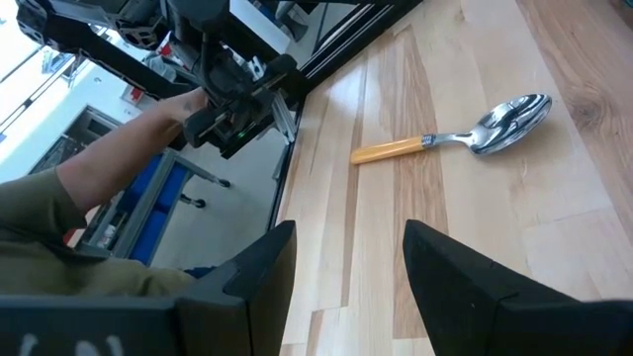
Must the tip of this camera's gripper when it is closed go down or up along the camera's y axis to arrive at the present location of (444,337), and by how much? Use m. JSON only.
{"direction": "down", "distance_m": 0.020}

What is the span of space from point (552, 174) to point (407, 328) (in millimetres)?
128

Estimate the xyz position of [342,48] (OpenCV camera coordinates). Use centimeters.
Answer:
(3.3, -19.5, 47.8)

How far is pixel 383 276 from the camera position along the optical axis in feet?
0.79

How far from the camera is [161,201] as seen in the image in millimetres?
2376

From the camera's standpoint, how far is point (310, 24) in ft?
10.87

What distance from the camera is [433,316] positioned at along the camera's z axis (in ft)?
0.27

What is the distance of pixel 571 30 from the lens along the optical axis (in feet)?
0.73

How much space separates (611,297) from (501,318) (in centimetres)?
12.9

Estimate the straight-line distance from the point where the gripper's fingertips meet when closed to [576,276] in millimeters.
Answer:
124

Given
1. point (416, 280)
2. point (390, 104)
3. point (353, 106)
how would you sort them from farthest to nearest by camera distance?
1. point (353, 106)
2. point (390, 104)
3. point (416, 280)

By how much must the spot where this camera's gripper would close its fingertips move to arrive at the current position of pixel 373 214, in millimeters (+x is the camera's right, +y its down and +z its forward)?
(35, 12, 171)

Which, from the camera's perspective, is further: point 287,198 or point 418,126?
point 287,198

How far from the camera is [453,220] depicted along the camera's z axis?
21.9 centimetres

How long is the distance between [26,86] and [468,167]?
4351mm

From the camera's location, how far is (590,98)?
0.621 ft

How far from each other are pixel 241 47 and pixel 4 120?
3.87 m

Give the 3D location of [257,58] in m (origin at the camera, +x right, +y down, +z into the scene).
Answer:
(-0.099, -0.190, 0.503)

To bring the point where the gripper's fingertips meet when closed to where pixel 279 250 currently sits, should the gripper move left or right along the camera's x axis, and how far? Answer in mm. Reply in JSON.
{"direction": "left", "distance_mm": 21}

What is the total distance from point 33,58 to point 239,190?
110.63 inches

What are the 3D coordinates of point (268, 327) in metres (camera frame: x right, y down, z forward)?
(-0.012, 0.033, 0.072)

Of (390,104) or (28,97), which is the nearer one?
(390,104)

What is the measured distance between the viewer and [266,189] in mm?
2072

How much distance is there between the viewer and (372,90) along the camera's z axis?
392 millimetres

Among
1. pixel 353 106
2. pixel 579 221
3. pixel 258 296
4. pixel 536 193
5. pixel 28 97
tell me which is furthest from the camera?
pixel 28 97

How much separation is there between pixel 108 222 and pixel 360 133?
2.87 m

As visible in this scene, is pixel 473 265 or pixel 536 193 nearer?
pixel 473 265
